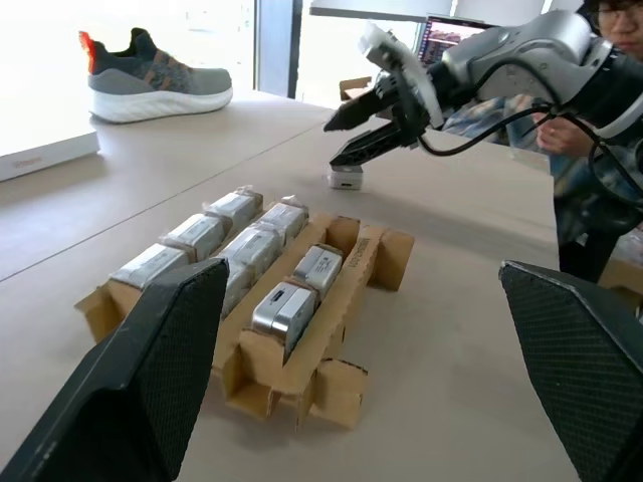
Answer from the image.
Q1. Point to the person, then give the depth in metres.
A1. (625, 26), 0.895 metres

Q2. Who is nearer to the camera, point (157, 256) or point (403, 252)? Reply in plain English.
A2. Point (157, 256).

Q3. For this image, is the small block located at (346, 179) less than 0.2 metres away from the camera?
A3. no

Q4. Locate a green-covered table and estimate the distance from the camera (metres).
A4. There isn't a green-covered table in this view.

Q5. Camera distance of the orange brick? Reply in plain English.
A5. I can't spot any orange brick.

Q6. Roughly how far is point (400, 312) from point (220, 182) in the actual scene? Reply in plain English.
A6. 0.263 metres

